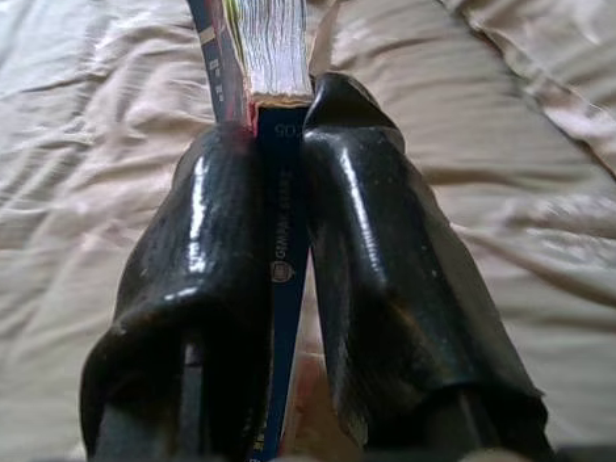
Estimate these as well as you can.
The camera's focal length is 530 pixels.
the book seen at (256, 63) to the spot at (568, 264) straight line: 28.5 cm.
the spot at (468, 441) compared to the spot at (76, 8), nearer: The spot at (468, 441).
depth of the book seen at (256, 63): 9.3 cm.
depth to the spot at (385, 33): 55.7 cm.
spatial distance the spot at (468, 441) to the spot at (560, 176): 34.6 cm.
